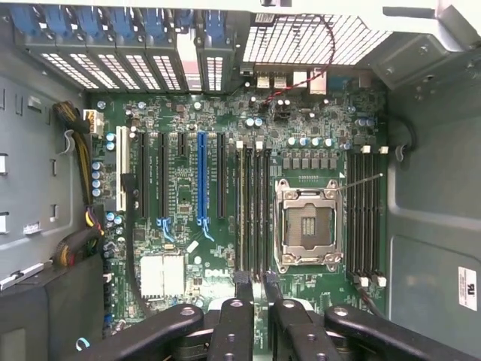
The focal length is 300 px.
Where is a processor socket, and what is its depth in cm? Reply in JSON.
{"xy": [308, 213], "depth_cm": 32.4}
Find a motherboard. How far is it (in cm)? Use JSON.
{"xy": [244, 177], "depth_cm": 31.9}
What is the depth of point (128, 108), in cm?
31.1
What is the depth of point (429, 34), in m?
0.197
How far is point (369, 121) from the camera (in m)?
0.325
